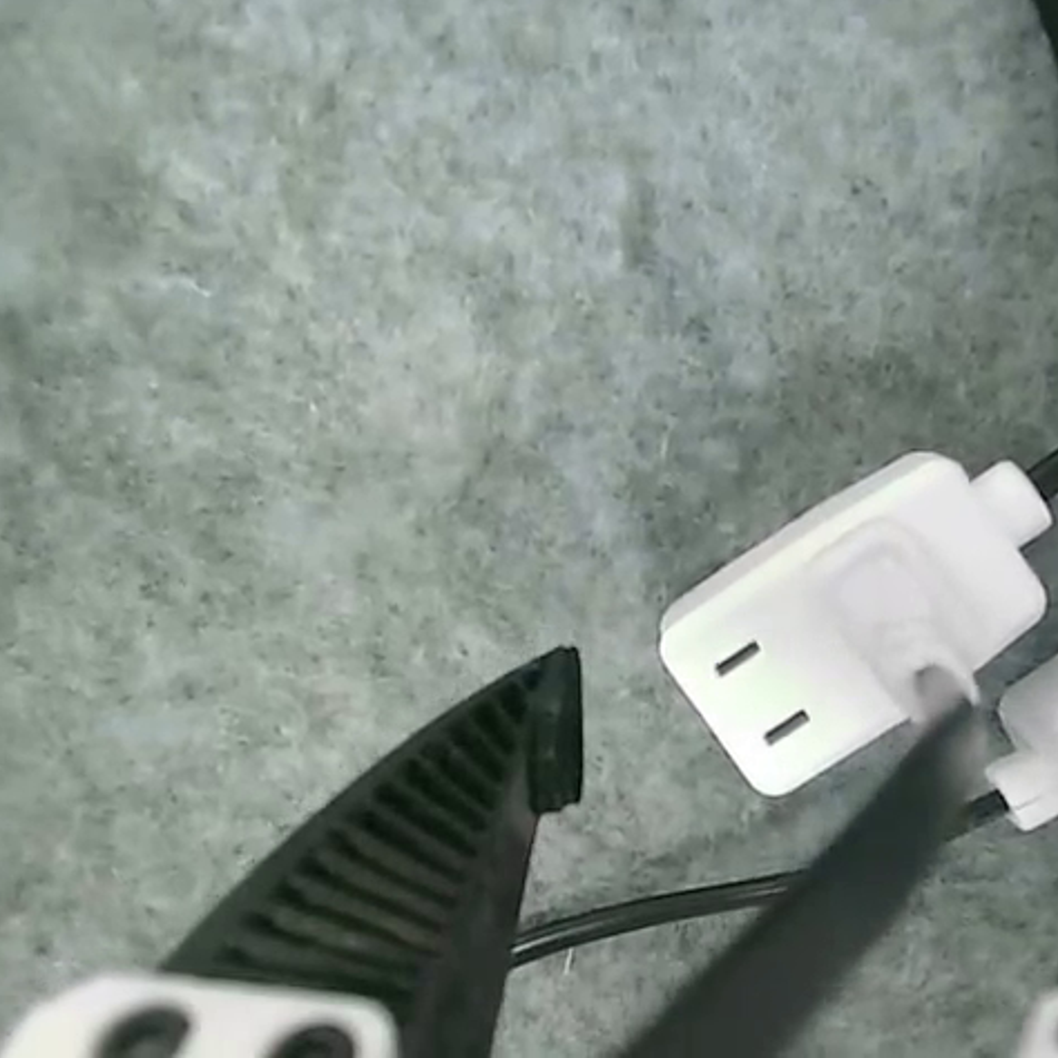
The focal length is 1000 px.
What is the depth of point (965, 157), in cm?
15.0
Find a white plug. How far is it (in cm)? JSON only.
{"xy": [797, 650], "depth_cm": 14.0}
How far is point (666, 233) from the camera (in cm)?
15.2
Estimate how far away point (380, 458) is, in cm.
15.7
